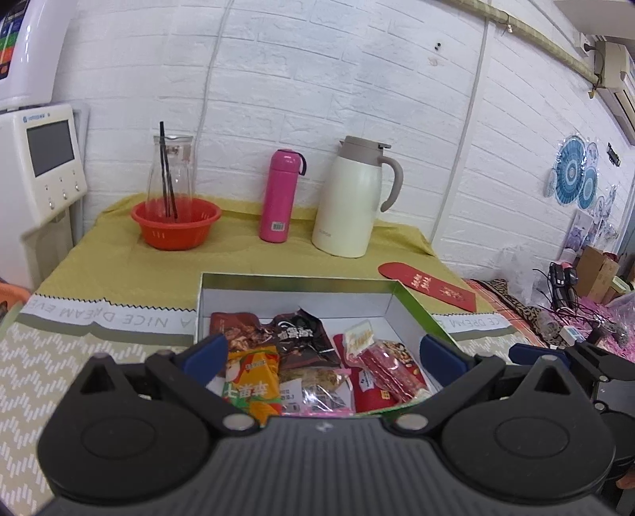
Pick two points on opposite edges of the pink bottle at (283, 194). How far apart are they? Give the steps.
Physical span ≈ 19.9 cm
Edge pixels: (275, 242), (291, 150)
Span in the image = √((291 − 275)² + (242 − 150)²) = 93 px
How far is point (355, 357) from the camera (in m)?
0.31
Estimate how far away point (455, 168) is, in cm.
75.2
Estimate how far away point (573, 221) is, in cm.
102.9
